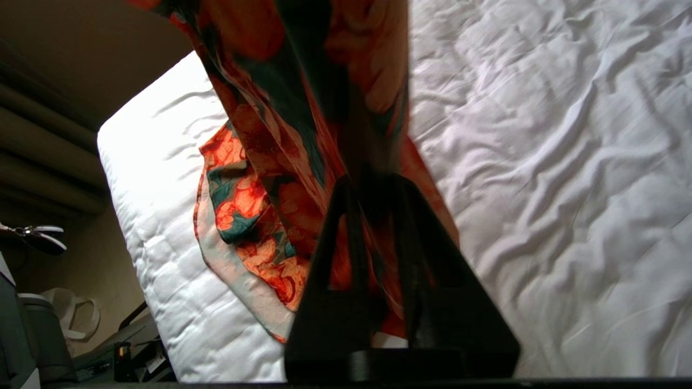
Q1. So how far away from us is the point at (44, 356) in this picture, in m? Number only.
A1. 0.448

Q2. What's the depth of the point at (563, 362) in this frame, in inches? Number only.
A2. 15.9

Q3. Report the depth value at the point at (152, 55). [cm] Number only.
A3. 147.7

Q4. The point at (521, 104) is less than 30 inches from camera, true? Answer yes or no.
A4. Yes

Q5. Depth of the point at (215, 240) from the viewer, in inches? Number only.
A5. 23.6

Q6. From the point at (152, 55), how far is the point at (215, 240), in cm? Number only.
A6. 126.4

